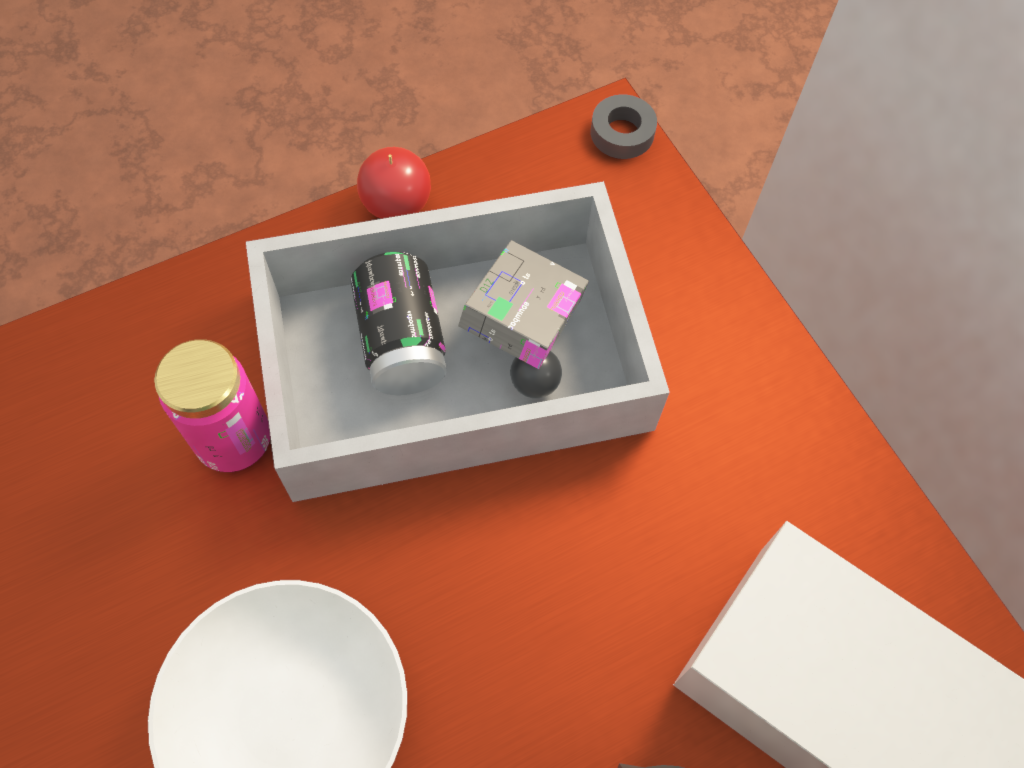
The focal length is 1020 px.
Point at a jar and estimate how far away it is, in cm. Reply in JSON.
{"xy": [213, 405], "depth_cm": 71.8}
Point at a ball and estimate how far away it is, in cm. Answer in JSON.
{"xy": [535, 377], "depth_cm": 81.9}
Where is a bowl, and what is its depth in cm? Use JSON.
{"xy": [280, 685], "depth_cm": 74.9}
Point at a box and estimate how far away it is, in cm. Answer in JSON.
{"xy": [523, 304], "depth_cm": 81.2}
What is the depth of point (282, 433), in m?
0.758
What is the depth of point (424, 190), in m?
0.896
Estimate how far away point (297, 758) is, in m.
0.728
